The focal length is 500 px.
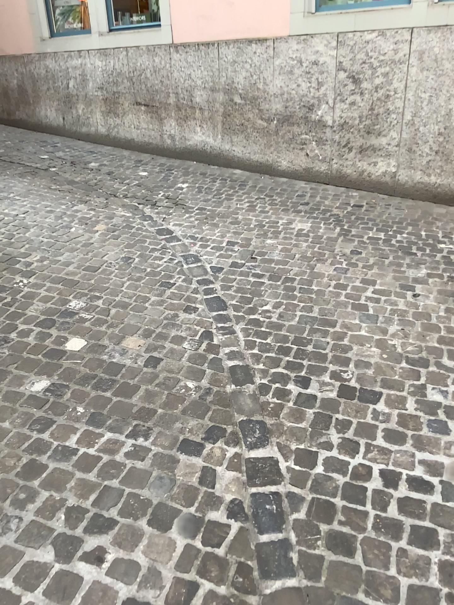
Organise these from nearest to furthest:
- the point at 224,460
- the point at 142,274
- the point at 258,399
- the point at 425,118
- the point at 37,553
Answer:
the point at 37,553 → the point at 224,460 → the point at 258,399 → the point at 142,274 → the point at 425,118

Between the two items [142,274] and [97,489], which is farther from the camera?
[142,274]

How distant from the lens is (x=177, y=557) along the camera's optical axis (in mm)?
1514

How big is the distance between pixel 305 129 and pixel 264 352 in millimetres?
3040

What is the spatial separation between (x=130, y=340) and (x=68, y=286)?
737 millimetres

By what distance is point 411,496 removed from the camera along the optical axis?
167 centimetres

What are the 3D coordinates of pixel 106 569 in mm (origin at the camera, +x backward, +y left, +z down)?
(-1482, 353, 809)

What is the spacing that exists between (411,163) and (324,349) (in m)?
2.58

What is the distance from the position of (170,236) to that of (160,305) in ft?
3.31

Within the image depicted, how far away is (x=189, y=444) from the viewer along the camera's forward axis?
193 cm

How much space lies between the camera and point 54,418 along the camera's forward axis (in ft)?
6.73

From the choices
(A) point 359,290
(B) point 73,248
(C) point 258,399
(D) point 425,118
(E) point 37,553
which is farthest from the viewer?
(D) point 425,118

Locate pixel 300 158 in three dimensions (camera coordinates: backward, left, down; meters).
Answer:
(-4.89, -0.72, -1.34)

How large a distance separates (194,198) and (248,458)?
306 cm

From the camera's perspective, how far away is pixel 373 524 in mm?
1592

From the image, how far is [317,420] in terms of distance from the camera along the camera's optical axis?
6.63 ft

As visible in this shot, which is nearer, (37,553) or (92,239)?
(37,553)

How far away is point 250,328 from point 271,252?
98 centimetres

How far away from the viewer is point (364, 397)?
2.13 m

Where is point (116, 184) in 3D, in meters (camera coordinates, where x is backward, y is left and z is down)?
(-4.85, 1.07, -1.08)

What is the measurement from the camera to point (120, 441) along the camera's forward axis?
1.94 metres

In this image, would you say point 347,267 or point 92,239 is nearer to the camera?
point 347,267

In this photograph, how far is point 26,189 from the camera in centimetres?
459
